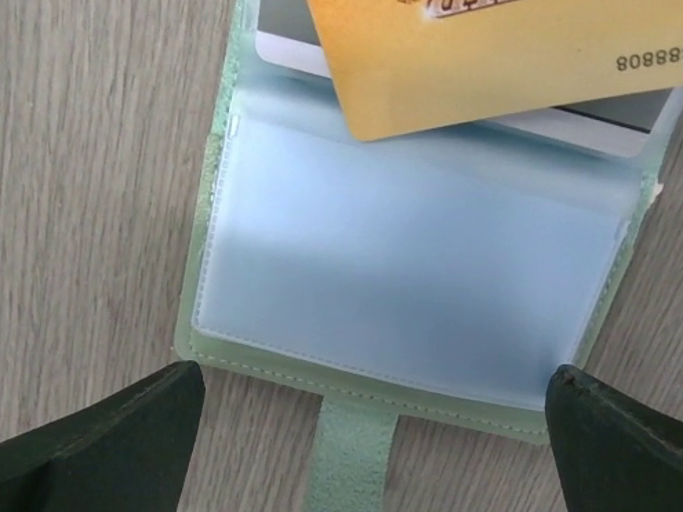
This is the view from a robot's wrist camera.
If we only count the gripper's forward direction, how far is the opened card holder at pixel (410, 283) from the fingertips? (Unit: inches) Digits only. -> 0.4
State the distance between the gripper fingertips and the gold credit card. (Unit: inches) Digits only. -> 3.4
How much do the fingers need to go left or right to get in line with the opened card holder? (Unit: inches) Digits only. Count right as positive. -> 0.4
